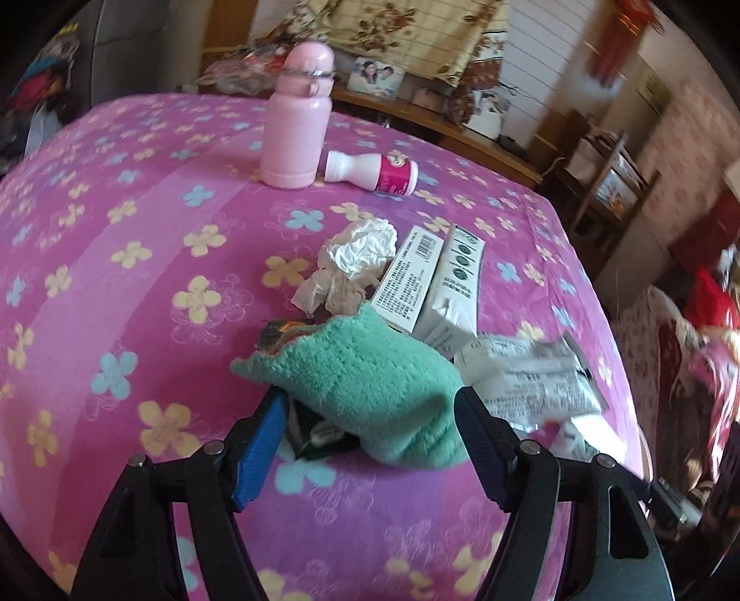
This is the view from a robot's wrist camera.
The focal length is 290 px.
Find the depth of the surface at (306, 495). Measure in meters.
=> The camera is 0.127 m from the surface at (306, 495).
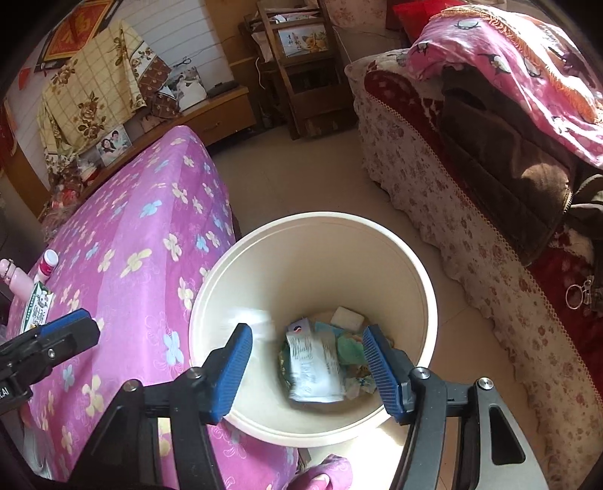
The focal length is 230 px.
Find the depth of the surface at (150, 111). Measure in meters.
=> The camera is 1.031 m from the surface at (150, 111).
